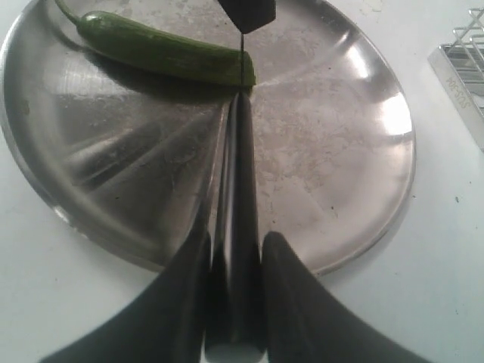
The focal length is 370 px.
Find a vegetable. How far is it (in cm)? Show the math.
Pixel: (159, 49)
Endpoints: (76, 26), (254, 78)
Span in pixels = sqrt((254 - 76)^2 + (78 - 26)^2) = 185 px
True span ≈ 11.3 cm
Distance = focal length * true span / span in pixels = 370 * 11.3 / 185 = 22.6 cm
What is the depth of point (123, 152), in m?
0.206
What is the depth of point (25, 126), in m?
0.195
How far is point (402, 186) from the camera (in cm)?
24.0
